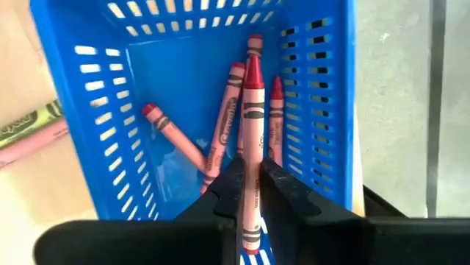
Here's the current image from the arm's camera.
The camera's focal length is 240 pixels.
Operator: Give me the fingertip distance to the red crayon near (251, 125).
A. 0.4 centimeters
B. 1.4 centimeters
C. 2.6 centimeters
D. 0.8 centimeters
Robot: C
